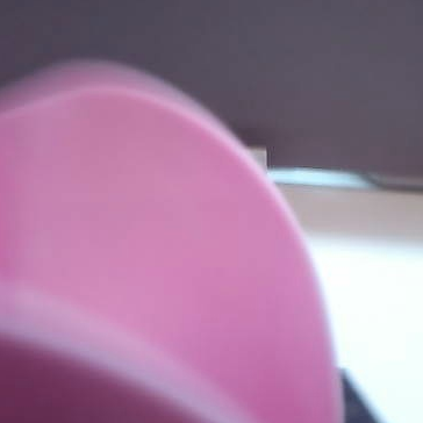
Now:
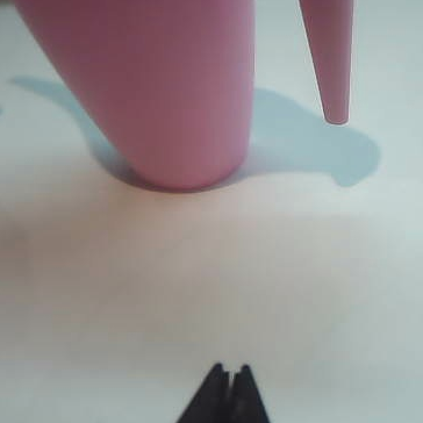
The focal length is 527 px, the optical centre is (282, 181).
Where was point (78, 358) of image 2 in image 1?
out of view
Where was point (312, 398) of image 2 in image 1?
out of view
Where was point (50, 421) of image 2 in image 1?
out of view
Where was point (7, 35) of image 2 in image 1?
out of view
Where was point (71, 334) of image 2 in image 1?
out of view
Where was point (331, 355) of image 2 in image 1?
out of view
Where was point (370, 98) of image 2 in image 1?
out of view
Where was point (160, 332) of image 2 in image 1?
out of view
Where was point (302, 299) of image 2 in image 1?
out of view
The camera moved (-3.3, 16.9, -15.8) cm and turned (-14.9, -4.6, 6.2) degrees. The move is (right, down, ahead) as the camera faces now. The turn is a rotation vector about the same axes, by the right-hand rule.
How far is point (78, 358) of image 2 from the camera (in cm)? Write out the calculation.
Same point in image 1: out of view, so can't triangulate
Estimated depth ~ 24.8 cm
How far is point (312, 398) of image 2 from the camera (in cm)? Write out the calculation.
Same point in image 1: out of view, so can't triangulate
Estimated depth ~ 21.5 cm
